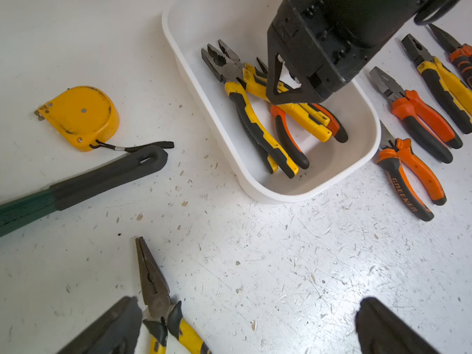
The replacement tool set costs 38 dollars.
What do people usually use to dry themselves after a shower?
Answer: A towel
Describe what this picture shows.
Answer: Several pliers with yellow or orange and black handles lie in and around a white bin on a scuffed white surface, with a yellow tape measure and a green-handled tool to the left.
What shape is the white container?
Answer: Rectangular with rounded corners
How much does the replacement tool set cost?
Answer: The replacement tool set costs 38 dollars.
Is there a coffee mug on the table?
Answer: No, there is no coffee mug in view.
In a straight line, how far is the white storage box at <193, 23> from the fingertips? Use inches. Leave out the unit.
Answer: 12.2
